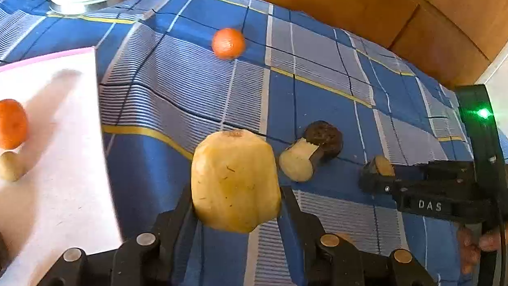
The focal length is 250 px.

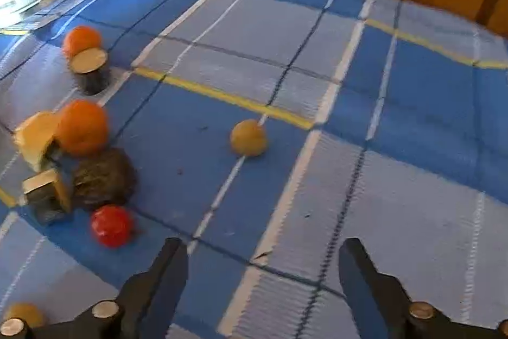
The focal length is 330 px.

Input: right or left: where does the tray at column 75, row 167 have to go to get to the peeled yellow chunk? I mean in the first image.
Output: Right
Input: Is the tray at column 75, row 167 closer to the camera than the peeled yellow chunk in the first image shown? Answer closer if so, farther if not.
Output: Farther
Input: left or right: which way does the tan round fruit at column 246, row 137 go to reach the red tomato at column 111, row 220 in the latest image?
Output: Left
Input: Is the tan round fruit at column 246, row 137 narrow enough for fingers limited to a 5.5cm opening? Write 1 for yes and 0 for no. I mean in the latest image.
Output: 1
